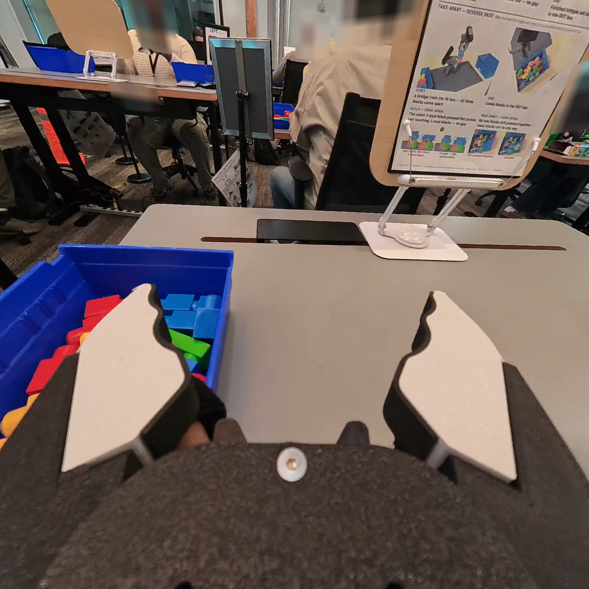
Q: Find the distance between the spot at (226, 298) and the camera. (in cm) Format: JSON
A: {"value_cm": 26.5}
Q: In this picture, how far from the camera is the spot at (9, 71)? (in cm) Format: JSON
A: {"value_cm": 136.5}
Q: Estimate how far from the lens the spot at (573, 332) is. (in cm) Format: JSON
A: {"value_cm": 41.7}
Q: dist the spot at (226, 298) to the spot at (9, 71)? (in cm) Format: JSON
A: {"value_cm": 223.2}
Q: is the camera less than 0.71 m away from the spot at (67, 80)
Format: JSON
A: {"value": false}
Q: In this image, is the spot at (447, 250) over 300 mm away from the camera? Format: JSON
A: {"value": true}
